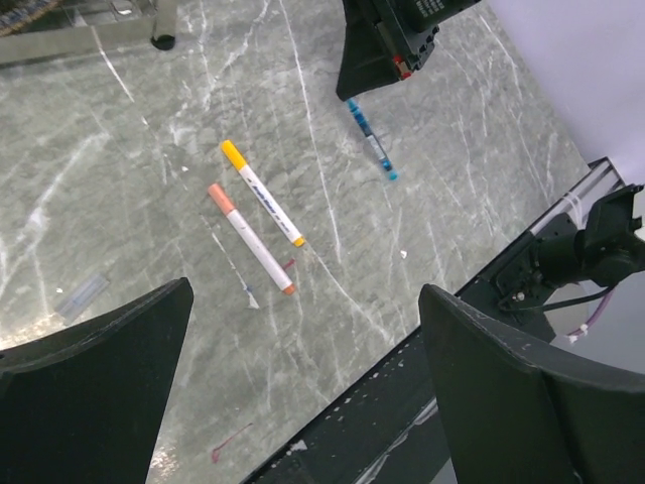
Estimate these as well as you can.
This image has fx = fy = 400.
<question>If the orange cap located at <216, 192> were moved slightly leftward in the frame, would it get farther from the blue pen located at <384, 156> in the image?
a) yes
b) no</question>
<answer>a) yes</answer>
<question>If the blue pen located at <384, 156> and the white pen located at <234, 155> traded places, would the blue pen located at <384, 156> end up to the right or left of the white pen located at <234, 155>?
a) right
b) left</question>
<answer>b) left</answer>
